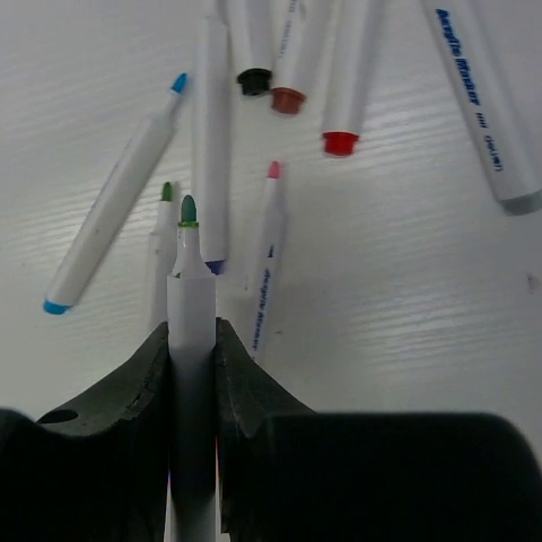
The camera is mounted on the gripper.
the pen seen at <130, 175> longest dimension	0.113m
the pen seen at <130, 175> width	0.014m
